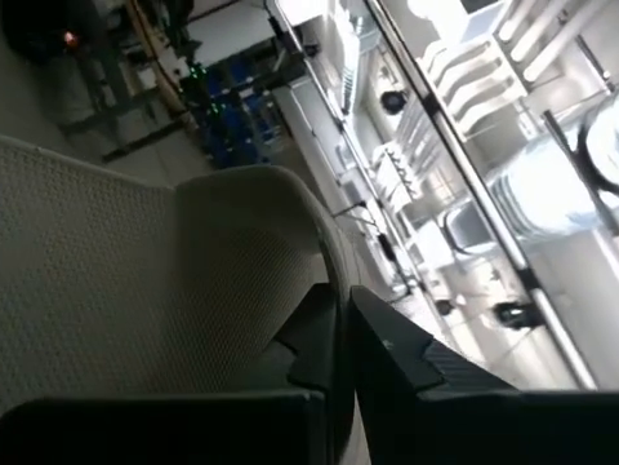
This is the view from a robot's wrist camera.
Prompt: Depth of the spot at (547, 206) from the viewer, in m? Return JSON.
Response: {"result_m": 2.511}

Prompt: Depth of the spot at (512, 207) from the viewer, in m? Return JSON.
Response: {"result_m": 2.866}

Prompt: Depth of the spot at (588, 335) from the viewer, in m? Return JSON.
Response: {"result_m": 3.394}

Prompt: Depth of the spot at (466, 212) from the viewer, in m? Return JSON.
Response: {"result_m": 4.012}

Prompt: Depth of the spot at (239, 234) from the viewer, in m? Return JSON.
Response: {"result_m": 0.130}

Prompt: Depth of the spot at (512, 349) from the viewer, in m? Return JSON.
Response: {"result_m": 4.484}

